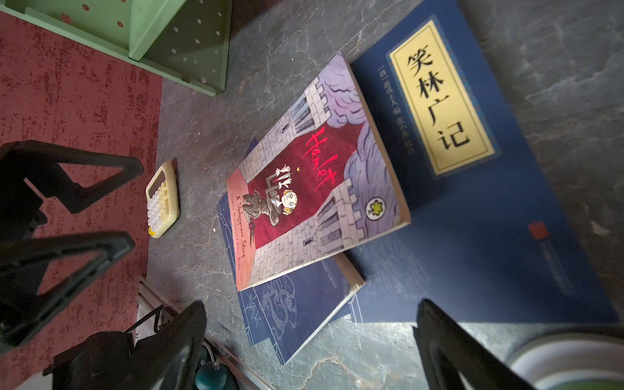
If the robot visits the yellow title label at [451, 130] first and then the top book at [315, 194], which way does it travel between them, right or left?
left
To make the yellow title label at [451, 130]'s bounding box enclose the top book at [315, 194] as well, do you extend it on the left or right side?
left
